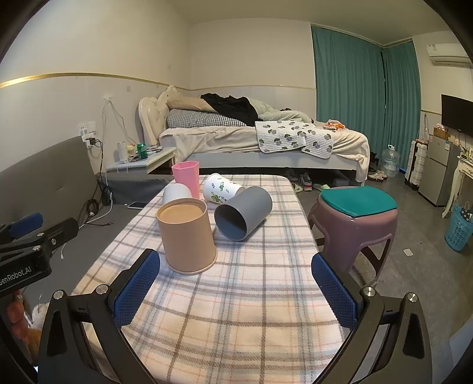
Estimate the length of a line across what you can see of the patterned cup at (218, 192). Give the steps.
Physical size ≈ 6.1 cm
Opposite edges: (214, 202), (226, 178)
Size in the image = √((226 - 214)² + (202 - 178)²) = 27 px
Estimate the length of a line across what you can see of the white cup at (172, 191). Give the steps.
Physical size ≈ 5.7 cm
Opposite edges: (162, 194), (188, 188)
Size in the image = √((188 - 162)² + (194 - 188)²) = 27 px
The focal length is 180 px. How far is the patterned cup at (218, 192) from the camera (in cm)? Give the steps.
Depth = focal length · physical size / size in the image = 180 · 6.1 / 27 = 40.7 cm
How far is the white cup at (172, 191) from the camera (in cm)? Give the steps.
Depth = focal length · physical size / size in the image = 180 · 5.7 / 27 = 38.0 cm
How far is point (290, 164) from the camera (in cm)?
149.7
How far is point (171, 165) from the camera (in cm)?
149.0
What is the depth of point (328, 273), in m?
0.080
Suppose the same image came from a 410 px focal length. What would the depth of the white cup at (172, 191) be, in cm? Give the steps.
Depth = focal length · physical size / size in the image = 410 · 5.7 / 27 = 86.6 cm
